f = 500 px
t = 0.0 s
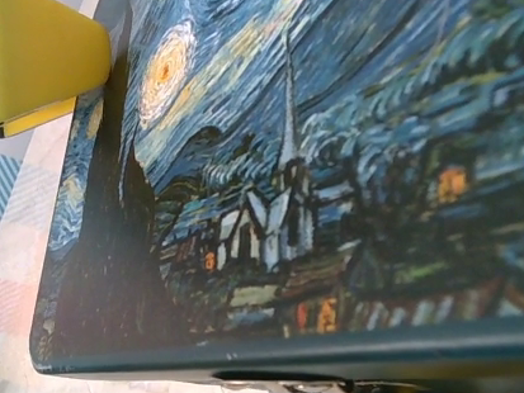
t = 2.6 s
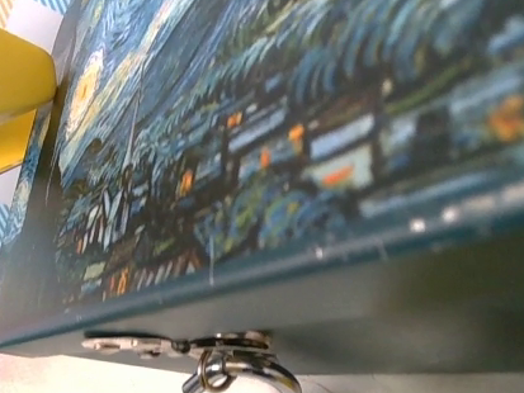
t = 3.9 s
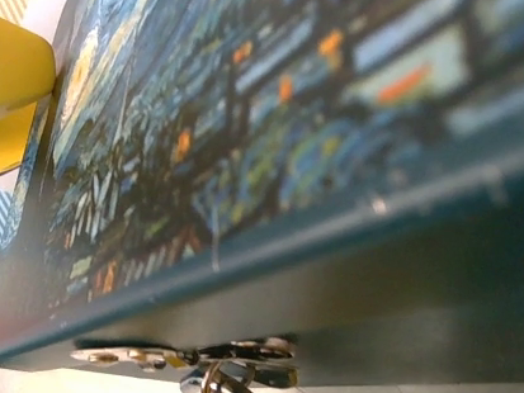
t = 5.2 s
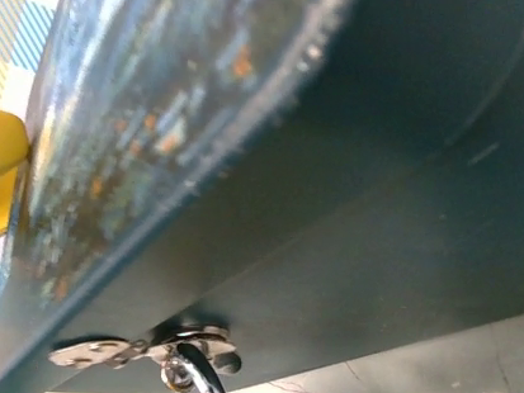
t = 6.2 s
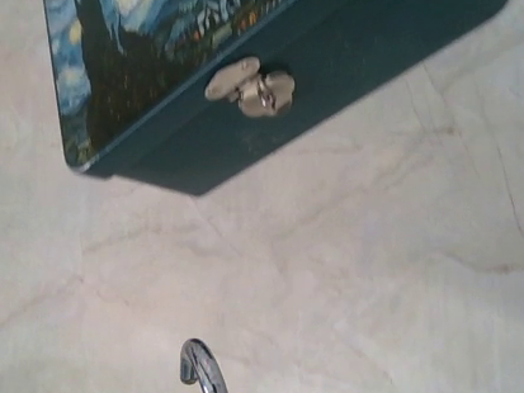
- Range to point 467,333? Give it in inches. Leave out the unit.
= 7.0
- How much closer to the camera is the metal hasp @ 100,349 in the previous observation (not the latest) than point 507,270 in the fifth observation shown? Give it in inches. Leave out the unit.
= 3.5
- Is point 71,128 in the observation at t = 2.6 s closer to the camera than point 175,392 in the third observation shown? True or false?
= true
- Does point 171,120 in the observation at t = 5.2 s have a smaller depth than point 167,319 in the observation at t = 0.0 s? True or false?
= true
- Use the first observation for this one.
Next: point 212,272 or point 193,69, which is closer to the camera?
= point 212,272
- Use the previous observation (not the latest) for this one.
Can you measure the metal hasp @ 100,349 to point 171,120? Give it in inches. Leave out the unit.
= 2.0
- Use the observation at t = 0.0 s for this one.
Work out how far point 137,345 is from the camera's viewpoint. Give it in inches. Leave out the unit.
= 3.0
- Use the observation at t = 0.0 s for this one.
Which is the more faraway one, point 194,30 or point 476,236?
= point 194,30
